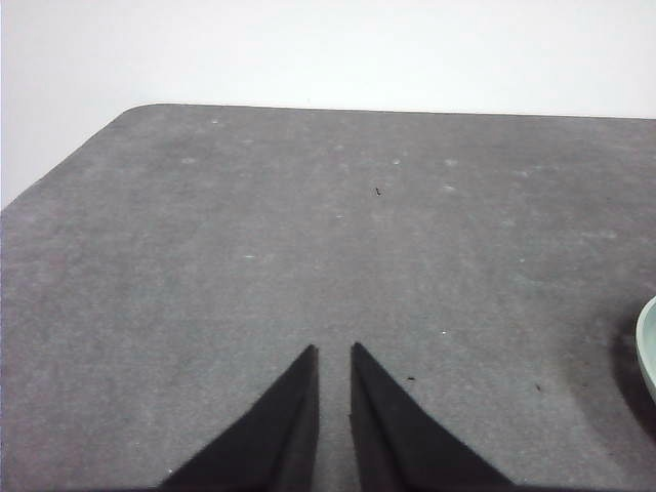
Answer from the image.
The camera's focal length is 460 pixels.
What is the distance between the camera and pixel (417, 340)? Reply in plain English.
29.7 cm or so.
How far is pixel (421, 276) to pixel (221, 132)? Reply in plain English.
approx 37.7 cm
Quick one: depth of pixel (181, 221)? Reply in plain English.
That's 41.5 cm.
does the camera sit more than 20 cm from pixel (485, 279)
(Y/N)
Y
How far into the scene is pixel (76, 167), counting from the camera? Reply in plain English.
Maybe 50.4 cm.
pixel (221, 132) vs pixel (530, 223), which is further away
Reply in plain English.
I think pixel (221, 132).
